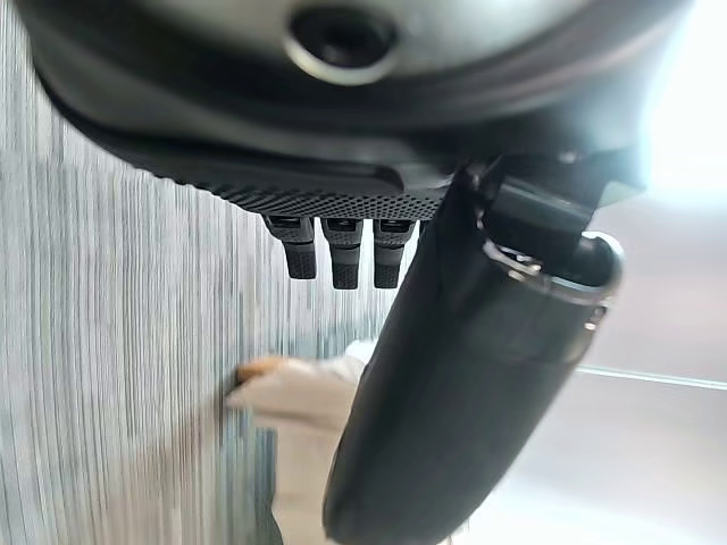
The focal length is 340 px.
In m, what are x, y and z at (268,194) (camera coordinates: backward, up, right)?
(-0.094, 0.025, -0.030)

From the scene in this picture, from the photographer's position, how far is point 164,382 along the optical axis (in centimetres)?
75.4

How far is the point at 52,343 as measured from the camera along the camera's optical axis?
566 millimetres

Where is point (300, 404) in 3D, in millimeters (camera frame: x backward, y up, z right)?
(-850, -293, -194)

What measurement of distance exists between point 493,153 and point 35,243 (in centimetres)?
72.8

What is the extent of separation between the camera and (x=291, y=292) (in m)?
1.11

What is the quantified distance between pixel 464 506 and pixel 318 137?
0.10 m

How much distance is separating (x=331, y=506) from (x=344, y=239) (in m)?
0.10

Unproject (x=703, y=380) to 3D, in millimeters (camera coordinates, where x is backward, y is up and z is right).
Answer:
(-1364, -378, 1300)

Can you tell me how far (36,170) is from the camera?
20.60 inches

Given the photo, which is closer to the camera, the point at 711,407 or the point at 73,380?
the point at 73,380

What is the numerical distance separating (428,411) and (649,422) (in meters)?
1.81

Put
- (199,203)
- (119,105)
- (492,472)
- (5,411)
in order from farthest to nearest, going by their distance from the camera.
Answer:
(199,203), (5,411), (492,472), (119,105)

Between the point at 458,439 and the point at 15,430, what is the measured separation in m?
0.76

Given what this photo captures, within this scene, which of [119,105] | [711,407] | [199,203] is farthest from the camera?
[711,407]

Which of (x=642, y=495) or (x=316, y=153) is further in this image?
(x=642, y=495)

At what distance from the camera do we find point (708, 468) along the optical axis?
1333 mm

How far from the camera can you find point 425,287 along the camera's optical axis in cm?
8.0

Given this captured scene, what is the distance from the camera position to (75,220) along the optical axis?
578 mm

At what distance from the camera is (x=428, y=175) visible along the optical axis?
6.9 cm

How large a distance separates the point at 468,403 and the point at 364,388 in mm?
30

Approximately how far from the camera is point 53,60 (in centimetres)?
4.9
